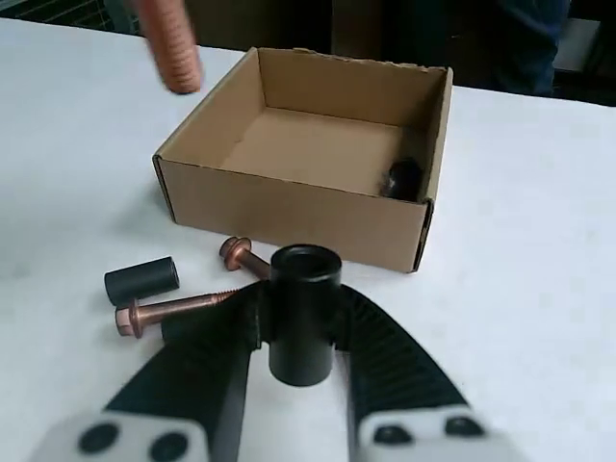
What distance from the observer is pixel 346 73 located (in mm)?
338

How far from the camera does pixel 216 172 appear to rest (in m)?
0.235

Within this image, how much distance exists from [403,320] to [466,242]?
70 mm

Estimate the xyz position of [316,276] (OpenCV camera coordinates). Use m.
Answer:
(0.000, 0.012, 0.117)

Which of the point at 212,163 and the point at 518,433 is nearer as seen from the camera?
the point at 518,433

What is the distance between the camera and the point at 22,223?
26.5cm

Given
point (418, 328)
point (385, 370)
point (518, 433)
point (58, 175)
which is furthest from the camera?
point (58, 175)

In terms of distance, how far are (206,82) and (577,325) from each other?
34.3 centimetres

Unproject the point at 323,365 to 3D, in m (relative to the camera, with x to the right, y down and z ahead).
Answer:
(0.002, 0.041, 0.132)

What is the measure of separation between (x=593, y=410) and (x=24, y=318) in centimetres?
27.0

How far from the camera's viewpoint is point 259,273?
235 mm

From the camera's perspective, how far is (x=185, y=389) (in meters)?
0.088

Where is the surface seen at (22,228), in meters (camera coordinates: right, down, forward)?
(-0.178, -0.002, 0.263)

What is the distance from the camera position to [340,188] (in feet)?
0.948

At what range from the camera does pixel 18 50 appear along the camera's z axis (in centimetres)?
44.7

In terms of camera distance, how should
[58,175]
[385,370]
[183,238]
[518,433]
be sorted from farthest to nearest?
1. [58,175]
2. [183,238]
3. [518,433]
4. [385,370]

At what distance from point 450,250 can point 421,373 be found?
0.555 ft

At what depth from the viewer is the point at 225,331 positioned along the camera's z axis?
10.8 cm

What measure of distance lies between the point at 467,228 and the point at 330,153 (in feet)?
0.365

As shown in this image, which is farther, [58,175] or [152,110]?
[152,110]

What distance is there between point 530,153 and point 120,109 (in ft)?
1.067

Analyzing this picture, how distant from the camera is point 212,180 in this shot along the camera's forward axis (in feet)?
0.787

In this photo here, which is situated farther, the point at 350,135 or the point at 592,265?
the point at 350,135
